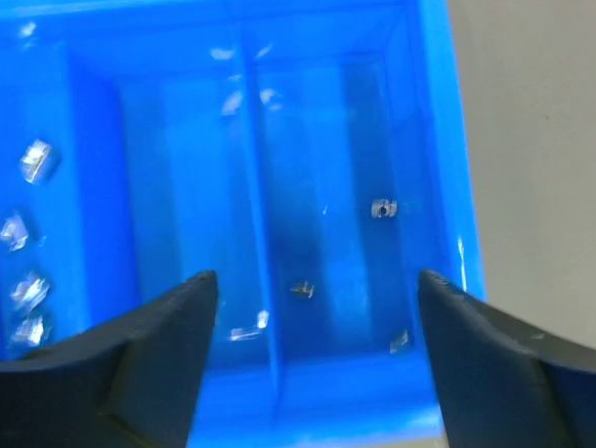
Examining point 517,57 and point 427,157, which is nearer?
point 427,157

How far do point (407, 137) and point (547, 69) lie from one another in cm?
11.8

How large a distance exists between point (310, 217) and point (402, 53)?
0.10 m

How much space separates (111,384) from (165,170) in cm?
18.5

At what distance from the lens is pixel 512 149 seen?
243mm

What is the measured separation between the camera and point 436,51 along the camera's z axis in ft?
0.53

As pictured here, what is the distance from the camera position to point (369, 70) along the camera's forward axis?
0.24 m

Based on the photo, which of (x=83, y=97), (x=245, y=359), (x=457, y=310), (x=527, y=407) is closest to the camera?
(x=527, y=407)

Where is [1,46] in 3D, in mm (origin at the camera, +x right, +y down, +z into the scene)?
(-132, -79, 183)

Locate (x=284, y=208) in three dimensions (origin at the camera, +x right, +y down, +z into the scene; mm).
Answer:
(-8, -9, 241)

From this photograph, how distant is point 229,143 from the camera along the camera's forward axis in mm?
243

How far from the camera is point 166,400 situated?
3.93 inches

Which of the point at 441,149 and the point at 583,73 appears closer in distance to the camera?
the point at 441,149

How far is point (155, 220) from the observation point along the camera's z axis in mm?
242

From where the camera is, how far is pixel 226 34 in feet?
0.64

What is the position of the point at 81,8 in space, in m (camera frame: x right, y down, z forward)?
(-0.088, -0.088, 0.166)

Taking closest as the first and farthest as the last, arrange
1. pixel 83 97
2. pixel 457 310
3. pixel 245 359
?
pixel 457 310 → pixel 83 97 → pixel 245 359

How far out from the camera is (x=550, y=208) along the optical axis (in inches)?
9.48

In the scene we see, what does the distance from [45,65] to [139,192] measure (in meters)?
0.08

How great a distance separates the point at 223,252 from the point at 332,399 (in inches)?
4.13

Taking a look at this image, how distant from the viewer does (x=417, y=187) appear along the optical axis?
0.20 m

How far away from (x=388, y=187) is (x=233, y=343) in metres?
0.13
